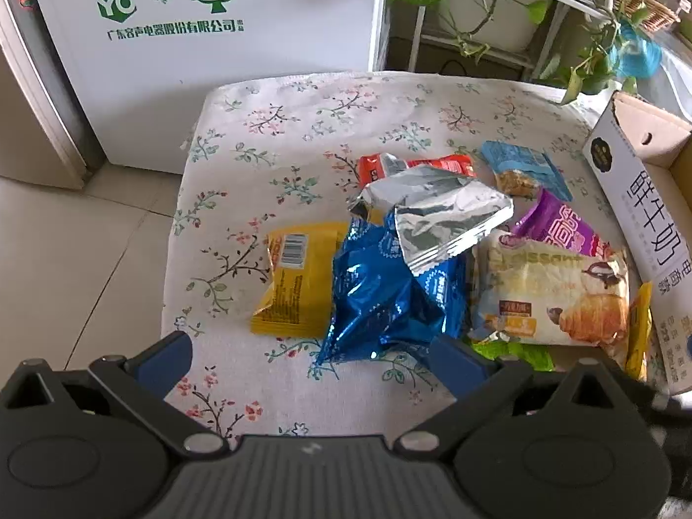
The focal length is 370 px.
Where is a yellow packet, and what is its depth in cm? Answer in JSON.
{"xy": [296, 282], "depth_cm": 21.4}
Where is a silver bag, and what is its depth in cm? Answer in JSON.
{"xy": [438, 212], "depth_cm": 17.7}
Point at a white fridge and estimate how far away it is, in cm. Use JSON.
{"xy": [198, 16], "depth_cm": 35.9}
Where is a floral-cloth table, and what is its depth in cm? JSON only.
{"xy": [296, 149], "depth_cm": 31.1}
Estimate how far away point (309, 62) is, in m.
0.39
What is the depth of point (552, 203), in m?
0.24
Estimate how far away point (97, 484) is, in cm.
4.4
